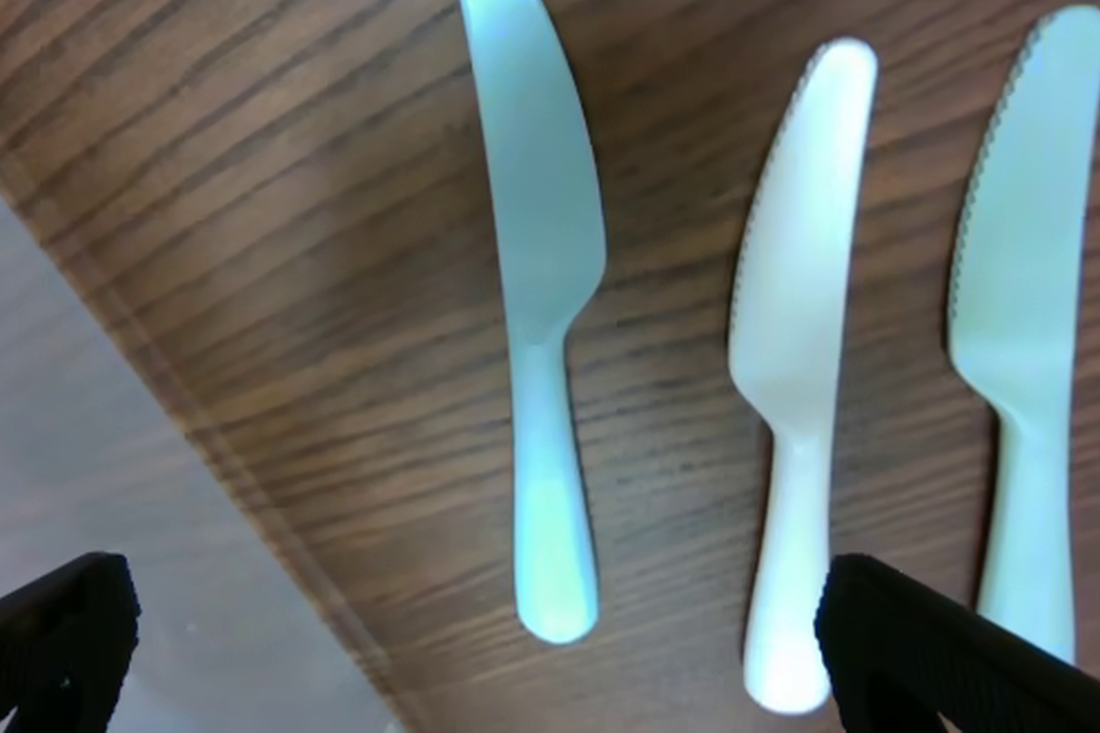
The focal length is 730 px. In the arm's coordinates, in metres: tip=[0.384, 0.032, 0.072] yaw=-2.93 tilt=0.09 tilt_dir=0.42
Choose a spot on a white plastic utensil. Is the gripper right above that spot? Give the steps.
White plastic utensil: pixel (791, 277)
Spot straight below the gripper: (498, 331)
Error right in the picture: about 0.061 m
Error up in the picture: about 0.018 m
Picture right, in the arm's axes = (cos(yaw), sin(yaw)) = (cos(-2.93), sin(-2.93)) = (-0.978, -0.210)
Picture up, in the arm's axes = (-sin(yaw), cos(yaw)) = (0.210, -0.978)
Move = error right * picture right + error up * picture up = 0.061 * (-0.978, -0.210) + 0.018 * (0.210, -0.978) = (-0.056, -0.030) m
New position = tip + move = (0.384, 0.032) + (-0.056, -0.030) = (0.328, 0.002) m
Length of the move = sqrt((-0.056)^2 + (-0.030)^2) = 0.064 m
Lined up (within 0.02 m)? 0.064 >= 0.02, so no
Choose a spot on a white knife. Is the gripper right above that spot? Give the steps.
White knife: pixel (1014, 295)
Spot straight below the gripper: (498, 331)
Error right in the picture: about 0.107 m
Error up in the picture: about 0.016 m
Picture right, in the arm's axes = (cos(yaw), sin(yaw)) = (cos(-2.93), sin(-2.93)) = (-0.978, -0.210)
Picture up, in the arm's axes = (-sin(yaw), cos(yaw)) = (0.210, -0.978)
Move = error right * picture right + error up * picture up = 0.107 * (-0.978, -0.210) + 0.016 * (0.210, -0.978) = (-0.101, -0.038) m
New position = tip + move = (0.384, 0.032) + (-0.101, -0.038) = (0.283, -0.006) m
Length of the move = sqrt((-0.101)^2 + (-0.038)^2) = 0.108 m
Lined up (within 0.02 m)? 0.108 >= 0.02, so no
